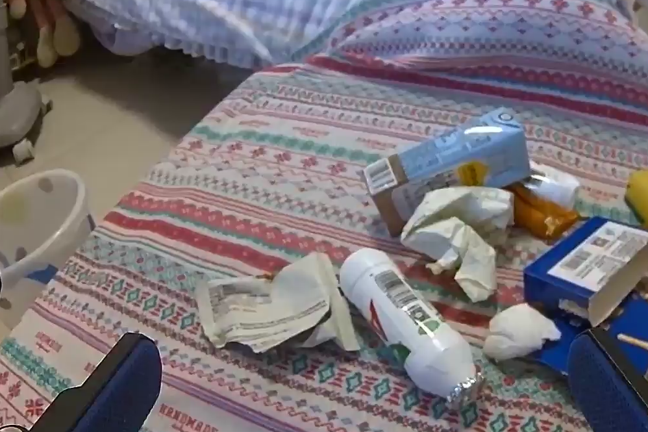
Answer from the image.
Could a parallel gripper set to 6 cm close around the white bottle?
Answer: Yes
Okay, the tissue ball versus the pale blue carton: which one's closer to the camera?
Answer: The tissue ball
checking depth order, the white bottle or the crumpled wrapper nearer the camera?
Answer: The white bottle
